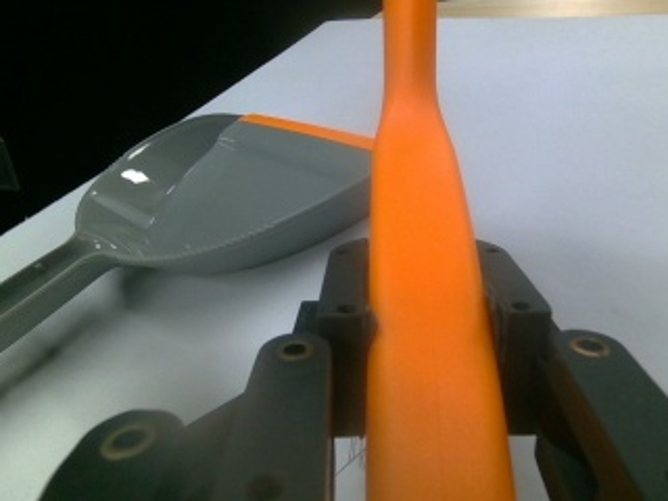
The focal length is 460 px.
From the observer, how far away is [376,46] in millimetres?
378

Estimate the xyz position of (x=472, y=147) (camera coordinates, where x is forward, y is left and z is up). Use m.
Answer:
(0.231, -0.073, 0.054)

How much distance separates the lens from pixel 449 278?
82 mm

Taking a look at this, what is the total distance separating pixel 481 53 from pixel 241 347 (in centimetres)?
25.4

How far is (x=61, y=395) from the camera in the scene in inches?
8.02

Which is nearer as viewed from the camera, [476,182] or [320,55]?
[476,182]

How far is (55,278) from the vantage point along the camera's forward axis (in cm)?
20.2

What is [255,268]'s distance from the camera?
219mm

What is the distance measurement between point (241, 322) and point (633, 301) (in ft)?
0.49

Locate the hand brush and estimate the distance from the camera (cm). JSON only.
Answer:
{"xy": [431, 314], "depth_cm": 7.9}

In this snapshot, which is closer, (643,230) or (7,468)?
(643,230)

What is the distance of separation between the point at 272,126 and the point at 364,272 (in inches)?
9.68

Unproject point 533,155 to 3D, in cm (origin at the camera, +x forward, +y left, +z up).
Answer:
(21.0, -9.6, 4.6)

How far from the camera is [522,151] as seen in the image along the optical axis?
0.21 meters

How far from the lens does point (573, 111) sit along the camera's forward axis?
0.735 feet

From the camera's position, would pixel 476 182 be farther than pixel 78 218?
No

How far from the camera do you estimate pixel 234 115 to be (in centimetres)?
34.2

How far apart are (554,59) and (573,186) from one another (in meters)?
0.13
